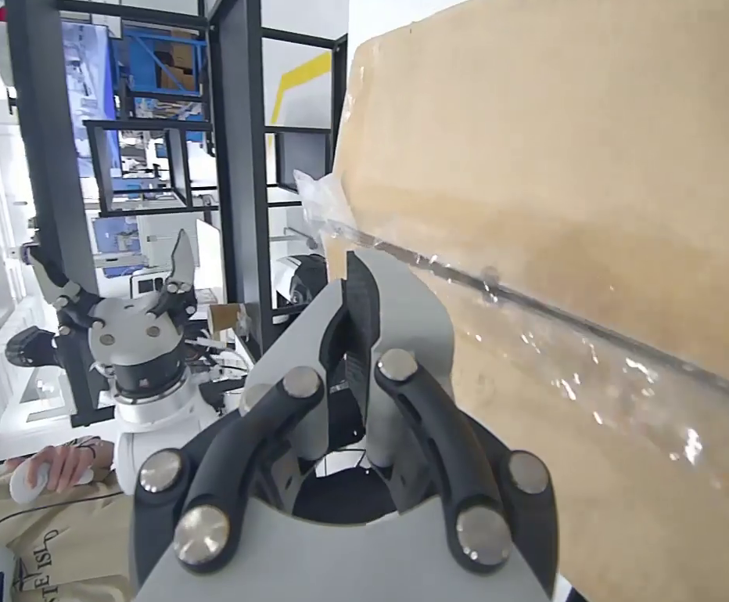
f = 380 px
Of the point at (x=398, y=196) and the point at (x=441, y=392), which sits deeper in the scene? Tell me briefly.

The point at (x=398, y=196) is the more distant one.

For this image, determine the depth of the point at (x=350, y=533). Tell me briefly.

Approximately 6.2cm.

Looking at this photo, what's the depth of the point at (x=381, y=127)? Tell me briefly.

I'd estimate 22.3cm.

